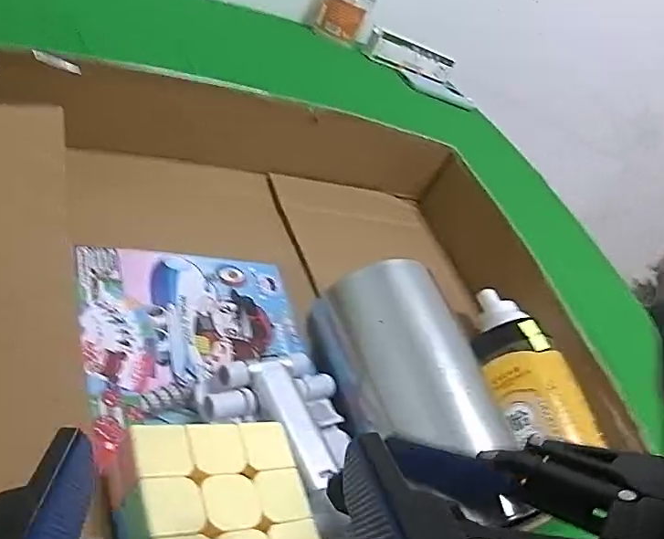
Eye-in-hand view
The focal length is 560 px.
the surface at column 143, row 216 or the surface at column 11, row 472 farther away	The surface at column 143, row 216.
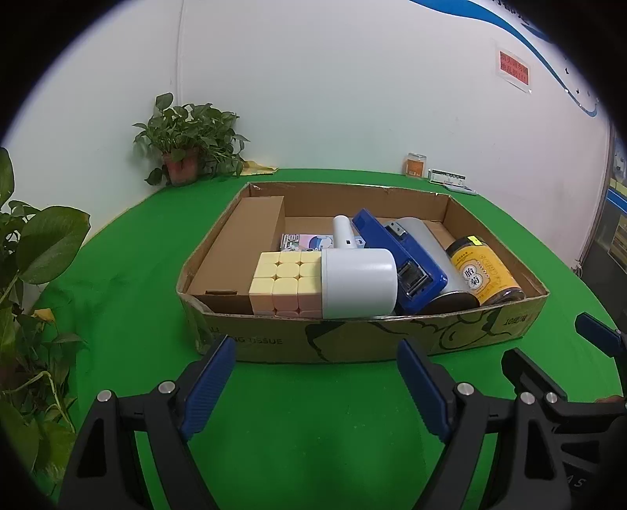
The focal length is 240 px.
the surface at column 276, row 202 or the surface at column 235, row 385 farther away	The surface at column 276, row 202.
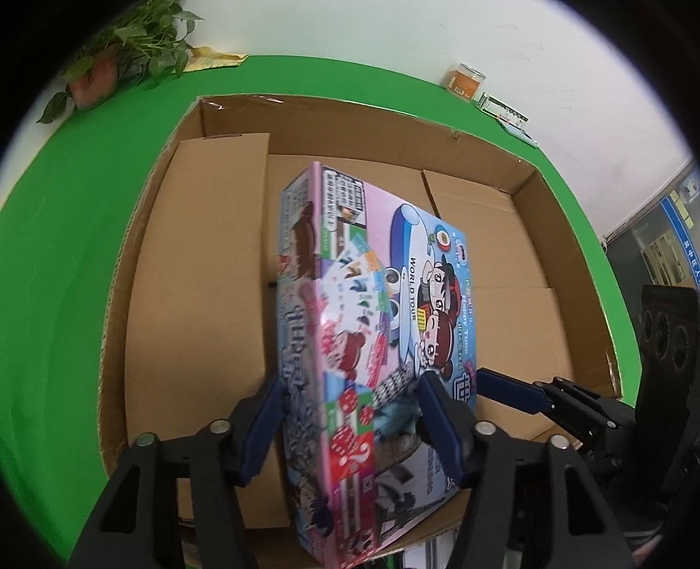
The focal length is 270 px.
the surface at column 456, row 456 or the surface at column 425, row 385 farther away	The surface at column 425, row 385.
